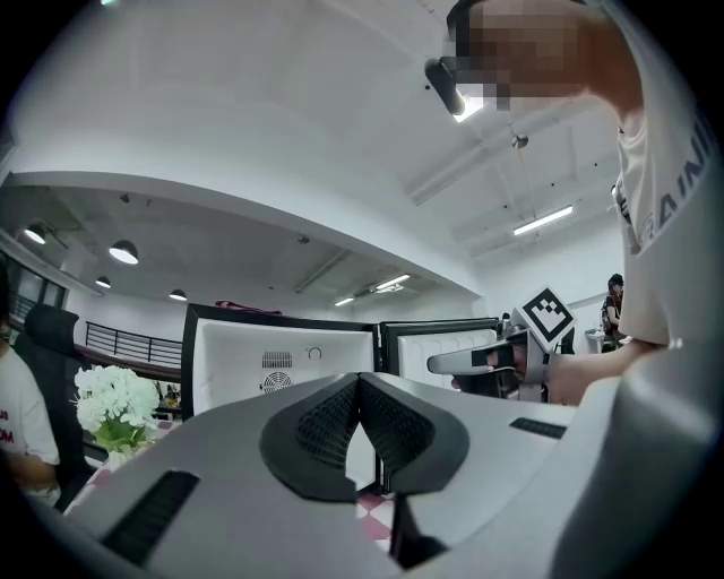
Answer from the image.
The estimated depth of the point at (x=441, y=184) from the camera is 223 cm.
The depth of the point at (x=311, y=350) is 53 cm.
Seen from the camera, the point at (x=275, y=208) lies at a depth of 120 cm.
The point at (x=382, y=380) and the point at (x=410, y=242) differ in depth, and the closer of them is the point at (x=382, y=380).
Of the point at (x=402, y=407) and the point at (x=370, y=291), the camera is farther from the point at (x=370, y=291).
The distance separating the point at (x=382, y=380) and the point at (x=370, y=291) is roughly 503 cm.
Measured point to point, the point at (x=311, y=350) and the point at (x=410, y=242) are 220 cm apart.
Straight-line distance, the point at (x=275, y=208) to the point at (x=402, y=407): 150 cm.
